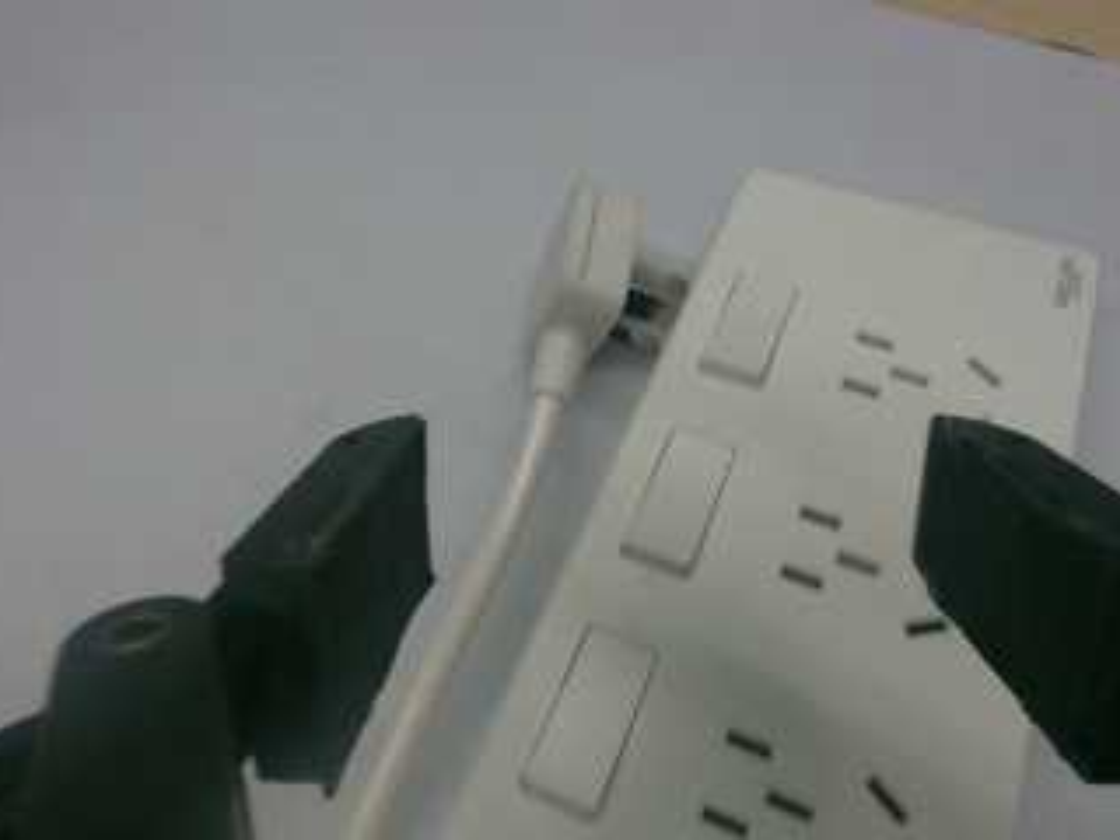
Is the measured width of the switch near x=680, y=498 below 3 cm? Return a boolean.

true

If the robot picked up the switch and carried it over to the white power strip, would it move up or down in the image?

down

which way must the white power strip travel sideways to end up centred in the photo?

left

